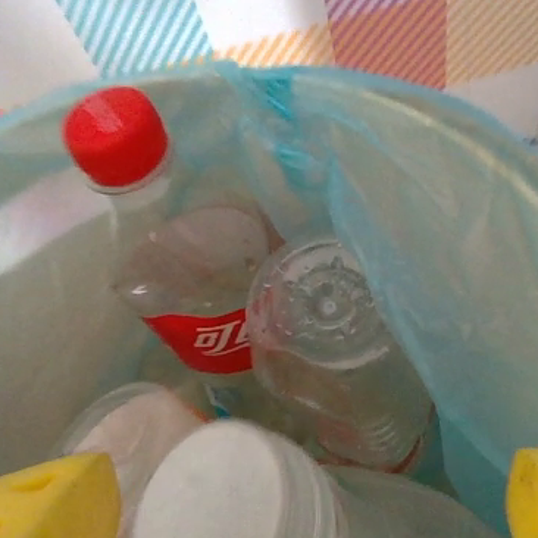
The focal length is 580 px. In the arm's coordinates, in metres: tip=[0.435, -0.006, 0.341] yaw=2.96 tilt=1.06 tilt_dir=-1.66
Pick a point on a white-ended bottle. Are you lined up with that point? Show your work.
White-ended bottle: pixel (247, 529)
Going straight down, the gripper lands at: (336, 519)
Error right in the image: about -0.016 m
Error up in the image: about -0.004 m
Image right, in the arm's axes = (cos(yaw), sin(yaw)) = (cos(2.96), sin(2.96)) = (-0.984, 0.181)
Image up, in the arm's axes = (-sin(yaw), cos(yaw)) = (-0.181, -0.984)
Move = error right * image right + error up * image up = -0.016 * (-0.984, 0.181) + (-0.004) * (-0.181, -0.984) = (0.016, 0.001) m
New position = tip + move = (0.435, -0.006) + (0.016, 0.001) = (0.451, -0.005) m
Distance to move = sqrt(0.016^2 + 0.001^2) = 0.016 m
Lined up (within 0.02 m)? 0.016 < 0.02, so yes
